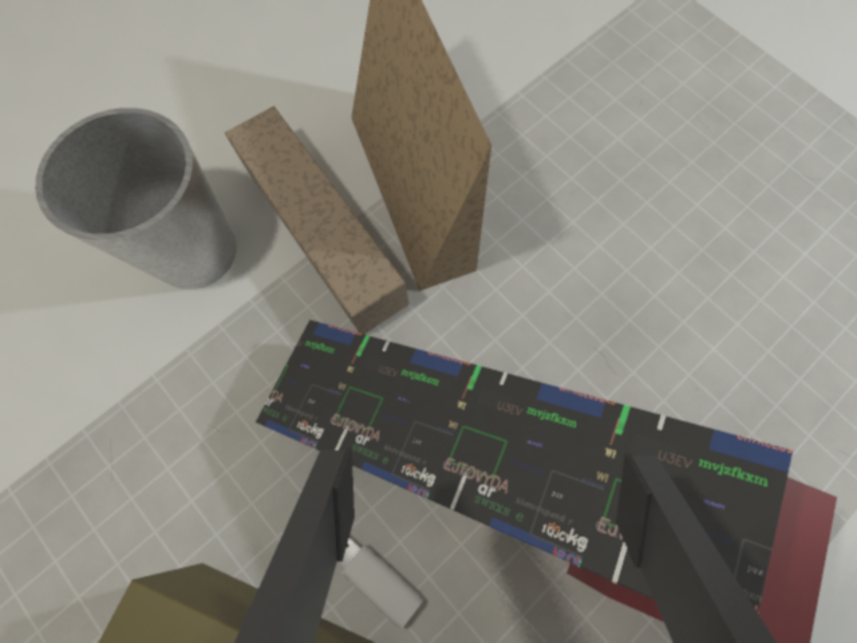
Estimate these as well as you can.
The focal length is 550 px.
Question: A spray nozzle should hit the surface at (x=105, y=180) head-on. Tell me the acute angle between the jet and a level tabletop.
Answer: roughly 7°

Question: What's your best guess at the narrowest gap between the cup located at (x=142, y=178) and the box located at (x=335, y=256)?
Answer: roughly 2.4 cm

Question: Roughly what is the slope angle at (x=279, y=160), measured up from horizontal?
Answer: roughly 0°

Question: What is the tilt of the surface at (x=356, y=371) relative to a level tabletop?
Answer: roughly 26°

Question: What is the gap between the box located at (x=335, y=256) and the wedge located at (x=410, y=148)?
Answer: roughly 1.0 cm

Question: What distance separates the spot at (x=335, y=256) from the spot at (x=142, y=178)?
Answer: roughly 11.5 cm

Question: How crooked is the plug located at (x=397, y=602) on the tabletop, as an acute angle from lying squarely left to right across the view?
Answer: roughly 41°

